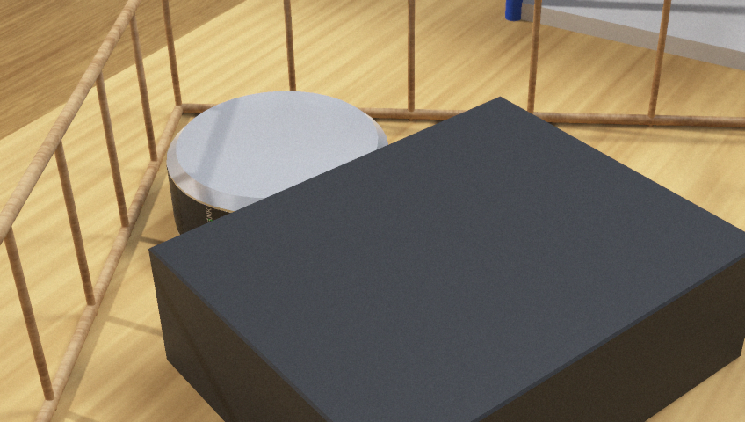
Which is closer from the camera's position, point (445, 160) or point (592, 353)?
point (592, 353)

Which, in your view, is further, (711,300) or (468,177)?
(468,177)

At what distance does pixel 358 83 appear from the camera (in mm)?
539

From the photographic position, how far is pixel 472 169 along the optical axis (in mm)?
388

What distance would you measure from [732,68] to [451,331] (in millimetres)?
289

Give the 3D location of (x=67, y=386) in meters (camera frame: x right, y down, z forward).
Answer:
(-0.101, 0.058, 0.374)

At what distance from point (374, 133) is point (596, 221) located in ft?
0.350

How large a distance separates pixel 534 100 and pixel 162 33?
6.572 ft

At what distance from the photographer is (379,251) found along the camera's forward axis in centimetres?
35.1

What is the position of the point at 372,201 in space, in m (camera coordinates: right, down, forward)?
(0.000, -0.003, 0.373)

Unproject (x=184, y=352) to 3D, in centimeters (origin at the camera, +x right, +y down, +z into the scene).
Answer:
(-6.1, 4.6, 36.5)

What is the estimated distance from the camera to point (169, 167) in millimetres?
424

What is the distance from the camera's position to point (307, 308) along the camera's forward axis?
12.97 inches

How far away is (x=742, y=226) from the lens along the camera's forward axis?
1.442 feet

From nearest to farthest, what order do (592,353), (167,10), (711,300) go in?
(592,353), (711,300), (167,10)

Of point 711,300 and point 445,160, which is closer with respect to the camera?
point 711,300

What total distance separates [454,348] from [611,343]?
44mm

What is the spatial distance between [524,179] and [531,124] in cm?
3.7

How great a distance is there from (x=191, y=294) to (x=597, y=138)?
0.738 ft

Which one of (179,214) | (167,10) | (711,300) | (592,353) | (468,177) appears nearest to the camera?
(592,353)

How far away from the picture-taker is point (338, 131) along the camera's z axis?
436 millimetres

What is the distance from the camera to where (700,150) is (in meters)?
0.485

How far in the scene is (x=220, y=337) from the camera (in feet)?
1.092
